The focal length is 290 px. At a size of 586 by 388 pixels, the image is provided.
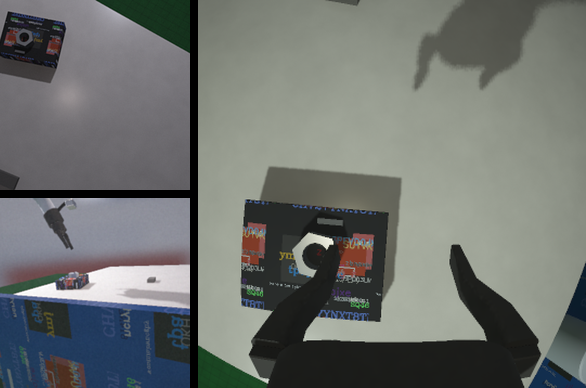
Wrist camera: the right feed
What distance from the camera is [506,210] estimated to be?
0.34 meters

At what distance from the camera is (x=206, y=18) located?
1.051 ft

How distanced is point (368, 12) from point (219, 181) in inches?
11.35

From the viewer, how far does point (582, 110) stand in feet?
1.20

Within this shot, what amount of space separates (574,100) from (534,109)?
8.3 centimetres

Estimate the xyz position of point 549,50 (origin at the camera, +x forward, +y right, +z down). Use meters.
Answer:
(0.368, 0.239, -0.220)

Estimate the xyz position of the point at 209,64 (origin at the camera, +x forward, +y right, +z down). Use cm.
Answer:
(31.7, -24.6, -17.3)

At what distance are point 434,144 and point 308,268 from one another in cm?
19.6

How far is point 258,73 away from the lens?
12.70 inches

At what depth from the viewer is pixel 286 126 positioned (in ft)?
1.05

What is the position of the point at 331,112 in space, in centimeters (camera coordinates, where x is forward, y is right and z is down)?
(32.8, -7.0, -9.5)

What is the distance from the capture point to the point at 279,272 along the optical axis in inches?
10.56

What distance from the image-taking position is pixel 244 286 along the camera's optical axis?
0.863 feet

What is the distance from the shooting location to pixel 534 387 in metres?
0.49

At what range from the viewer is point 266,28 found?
1.075 ft
